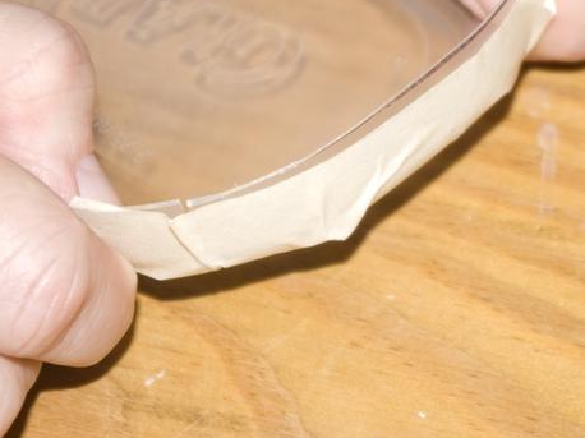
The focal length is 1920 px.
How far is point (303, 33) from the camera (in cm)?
37.2
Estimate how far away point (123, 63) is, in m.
0.37
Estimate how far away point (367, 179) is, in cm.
30.5
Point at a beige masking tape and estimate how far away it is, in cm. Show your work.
Position in the image: (330, 176)
Opposite edges: (142, 272), (552, 15)
Size in pixels = √((552 − 142)² + (272 − 15)²) = 484 px
Actual size ≈ 7.6 cm
Distance from the camera = focal length × actual size ÷ size in pixels = 1920 × 7.6 ÷ 484 = 30.1 cm
